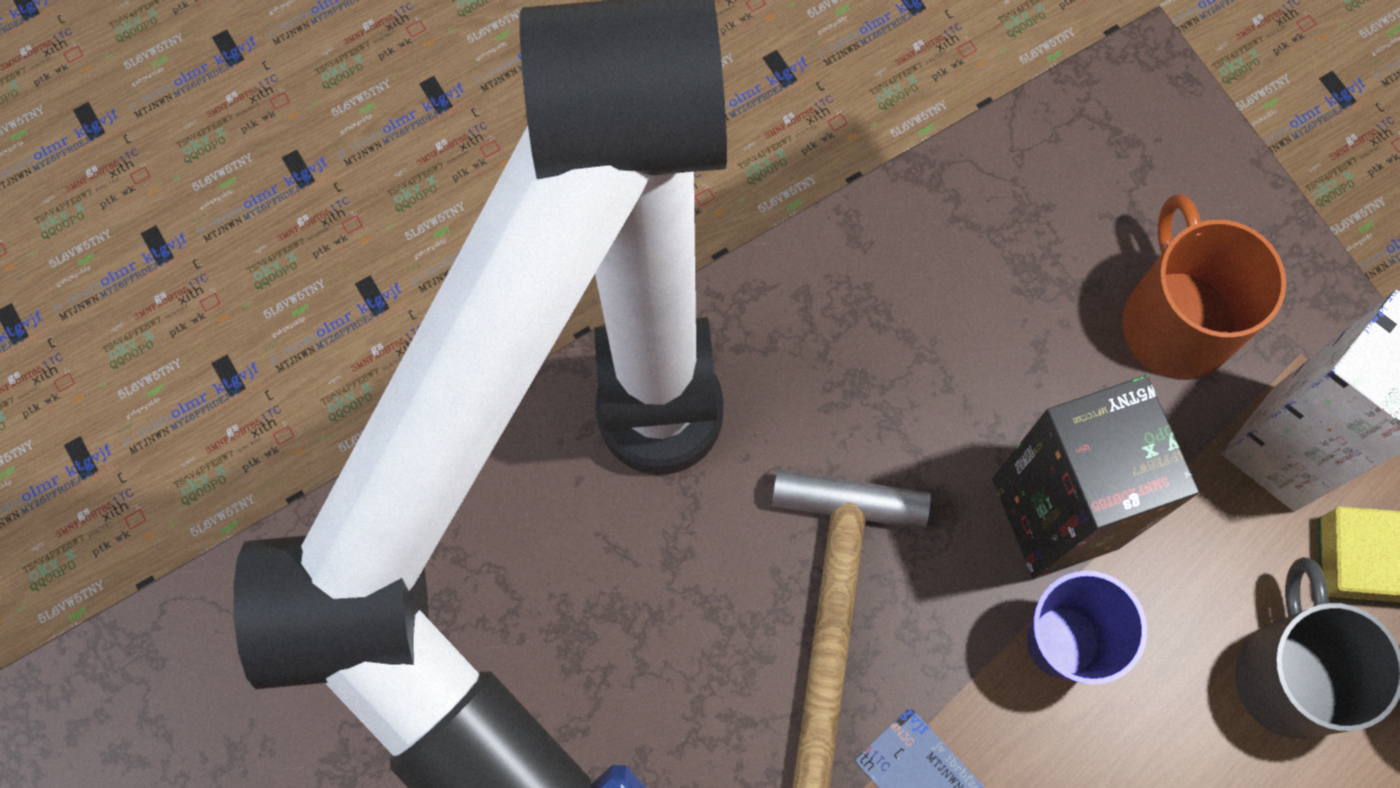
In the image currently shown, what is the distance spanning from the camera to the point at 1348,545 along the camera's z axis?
110.2 cm

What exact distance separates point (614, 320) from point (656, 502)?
0.984 ft

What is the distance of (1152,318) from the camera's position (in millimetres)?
1118

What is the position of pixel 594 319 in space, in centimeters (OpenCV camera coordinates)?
(-12.9, -9.1, 195.0)

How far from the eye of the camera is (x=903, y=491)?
1.129m

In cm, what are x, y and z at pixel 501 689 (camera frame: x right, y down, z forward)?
(-9.3, 13.9, 74.7)

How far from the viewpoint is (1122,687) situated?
1.114 meters

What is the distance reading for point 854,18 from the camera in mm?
2059

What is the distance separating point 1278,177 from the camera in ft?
3.993

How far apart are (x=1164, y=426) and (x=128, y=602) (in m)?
0.720

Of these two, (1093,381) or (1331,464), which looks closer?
(1331,464)

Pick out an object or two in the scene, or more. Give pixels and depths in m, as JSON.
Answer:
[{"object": "box", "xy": [1328, 414], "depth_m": 0.997}, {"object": "hammer", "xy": [837, 596], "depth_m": 1.106}]

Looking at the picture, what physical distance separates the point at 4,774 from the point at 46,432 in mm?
895

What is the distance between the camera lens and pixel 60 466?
6.242ft

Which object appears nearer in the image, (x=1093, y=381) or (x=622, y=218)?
(x=622, y=218)

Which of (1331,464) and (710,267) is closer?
(1331,464)

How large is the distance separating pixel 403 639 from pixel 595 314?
1254 millimetres

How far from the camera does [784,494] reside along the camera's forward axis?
1127 millimetres
